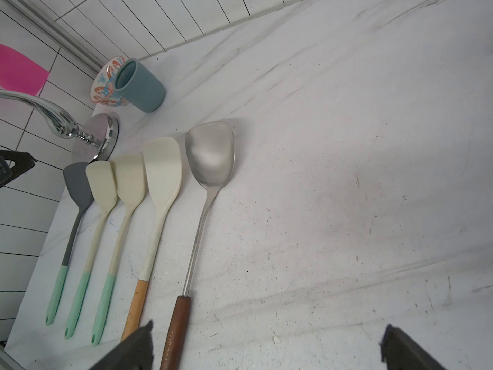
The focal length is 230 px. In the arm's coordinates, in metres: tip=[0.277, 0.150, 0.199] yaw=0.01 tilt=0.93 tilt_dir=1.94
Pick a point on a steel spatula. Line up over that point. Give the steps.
Steel spatula: at (210, 154)
Spot straight below the gripper: (341, 321)
Error right in the image ≈ -0.171 m
Error up in the image ≈ 0.220 m
Image right, in the arm's axes = (cos(yaw), sin(yaw)) = (cos(0.01), sin(0.01)) = (1.000, 0.010)
Image up, in the arm's axes = (-sin(yaw), cos(yaw)) = (-0.010, 1.000)
Move = error right × image right + error up × image up = -0.171 × (1.000, 0.010) + 0.220 × (-0.010, 1.000) = (-0.173, 0.218) m
Goal = tip + move = (0.277, 0.150) + (-0.173, 0.218) = (0.104, 0.368) m
Length of the move = √((-0.173)² + 0.218²) = 0.278 m
Lined up already (within 0.02 m)? 0.278 ≥ 0.02, so no
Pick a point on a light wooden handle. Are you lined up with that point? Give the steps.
Light wooden handle: at (163, 173)
Spot straight below the gripper: (341, 321)
Error right in the image ≈ -0.272 m
Error up in the image ≈ 0.213 m
Image right, in the arm's axes = (cos(yaw), sin(yaw)) = (cos(0.01), sin(0.01)) = (1.000, 0.010)
Image up, in the arm's axes = (-sin(yaw), cos(yaw)) = (-0.010, 1.000)
Move = error right × image right + error up × image up = -0.272 × (1.000, 0.010) + 0.213 × (-0.010, 1.000) = (-0.274, 0.210) m
Goal = tip + move = (0.277, 0.150) + (-0.274, 0.210) = (0.003, 0.360) m
Length of the move = √((-0.274)² + 0.210²) = 0.345 m
Lined up (within 0.02 m)? 0.345 ≥ 0.02, so no
